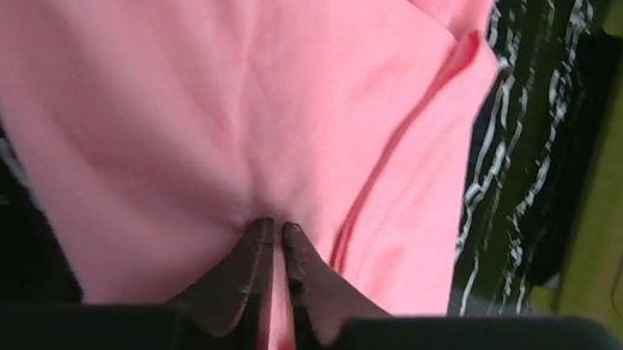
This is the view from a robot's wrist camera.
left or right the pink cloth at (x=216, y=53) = left
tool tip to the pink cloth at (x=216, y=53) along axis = 1.7 centimeters
